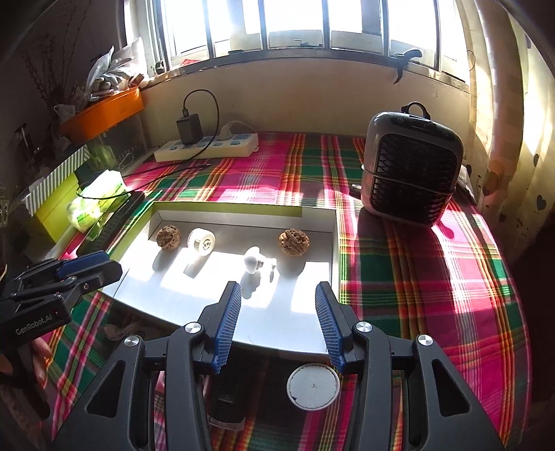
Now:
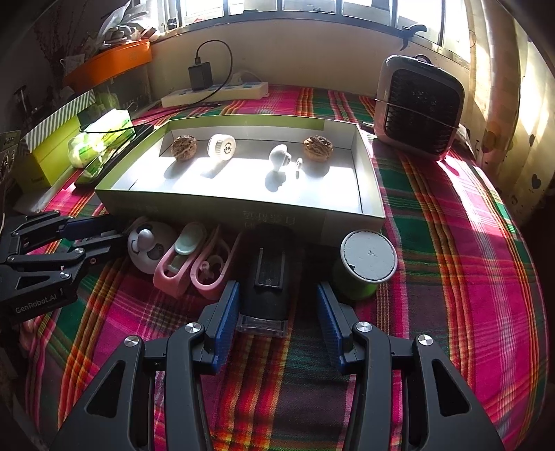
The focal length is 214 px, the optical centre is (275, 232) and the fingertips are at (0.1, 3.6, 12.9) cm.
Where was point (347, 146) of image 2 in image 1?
[328, 229]
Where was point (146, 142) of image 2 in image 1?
[135, 226]
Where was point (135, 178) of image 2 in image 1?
[127, 267]
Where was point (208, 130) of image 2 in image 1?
[192, 215]
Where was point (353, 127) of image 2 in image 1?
[334, 212]
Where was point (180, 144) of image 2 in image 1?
[163, 238]
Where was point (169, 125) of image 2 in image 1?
[154, 206]
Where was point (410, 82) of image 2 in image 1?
[400, 147]
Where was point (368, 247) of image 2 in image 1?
[312, 381]
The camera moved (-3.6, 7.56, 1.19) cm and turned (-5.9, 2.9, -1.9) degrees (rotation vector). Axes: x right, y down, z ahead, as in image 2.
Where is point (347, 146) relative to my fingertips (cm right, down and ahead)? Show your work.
Match in image 1: (328, 229)
Lens distortion: too large to triangulate
Estimated depth ≈ 22.6 cm
Right of the camera ≈ 8.4 cm
Down from the camera ≈ -10.1 cm
Offset = (right, down, depth) - fingertips = (8.4, -10.1, 22.6) - (0.1, 3.6, 12.9) = (8.3, -13.7, 9.7) cm
Between the fingers? no
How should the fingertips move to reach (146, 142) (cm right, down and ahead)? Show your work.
Match in image 1: (135, 226)
Lens distortion: too large to triangulate
Estimated depth ≈ 20.4 cm
Right of the camera ≈ -15.4 cm
Down from the camera ≈ -10.8 cm
Offset = (right, down, depth) - fingertips = (-15.4, -10.8, 20.4) - (0.1, 3.6, 12.9) = (-15.5, -14.4, 7.5) cm
Between the fingers? no
